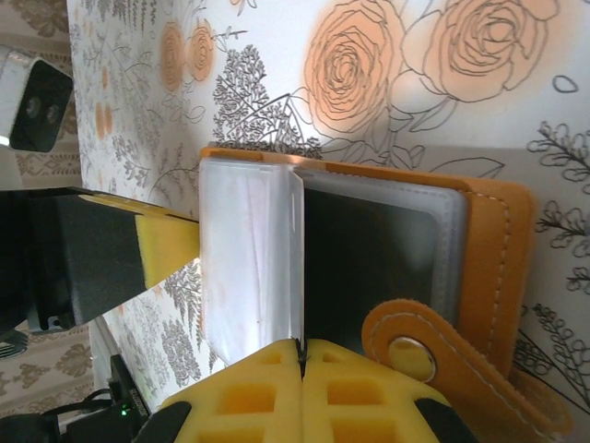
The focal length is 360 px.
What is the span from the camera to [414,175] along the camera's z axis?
0.088 m

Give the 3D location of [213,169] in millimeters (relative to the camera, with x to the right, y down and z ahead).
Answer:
(-37, -23, 159)

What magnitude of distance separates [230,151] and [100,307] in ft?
0.308

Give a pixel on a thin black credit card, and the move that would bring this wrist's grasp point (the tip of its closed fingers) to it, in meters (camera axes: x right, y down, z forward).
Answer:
[369,267], offset (0.018, -0.023, 0.003)

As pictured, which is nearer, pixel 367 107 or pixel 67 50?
pixel 367 107

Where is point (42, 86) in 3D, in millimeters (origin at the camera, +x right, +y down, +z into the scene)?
(-117, -62, 163)

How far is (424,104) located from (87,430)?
420 millimetres

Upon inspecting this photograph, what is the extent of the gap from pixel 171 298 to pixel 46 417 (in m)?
0.216

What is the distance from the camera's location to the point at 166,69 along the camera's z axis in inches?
8.78

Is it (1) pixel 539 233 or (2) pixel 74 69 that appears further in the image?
(2) pixel 74 69

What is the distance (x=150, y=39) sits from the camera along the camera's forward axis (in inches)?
9.38

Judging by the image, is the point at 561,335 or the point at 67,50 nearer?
the point at 561,335

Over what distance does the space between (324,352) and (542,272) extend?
50 mm

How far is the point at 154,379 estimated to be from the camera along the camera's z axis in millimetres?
332

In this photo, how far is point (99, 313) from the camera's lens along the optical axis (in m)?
0.166

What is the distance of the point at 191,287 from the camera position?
23.2 centimetres

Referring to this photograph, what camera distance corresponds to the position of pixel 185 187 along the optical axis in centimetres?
22.0

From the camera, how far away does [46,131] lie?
0.175m

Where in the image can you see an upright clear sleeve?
(249,259)
